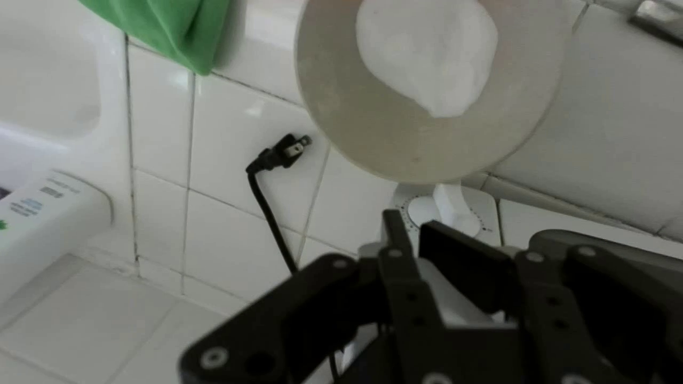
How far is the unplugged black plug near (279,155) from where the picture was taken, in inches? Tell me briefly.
Measured from the camera, the unplugged black plug near (279,155) is 10.8 inches away.
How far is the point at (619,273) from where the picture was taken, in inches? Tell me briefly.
Measured from the camera, the point at (619,273) is 4.4 inches away.
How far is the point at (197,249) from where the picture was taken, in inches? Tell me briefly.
Measured from the camera, the point at (197,249) is 15.0 inches away.
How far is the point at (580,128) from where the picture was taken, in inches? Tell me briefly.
Measured from the camera, the point at (580,128) is 9.3 inches away.
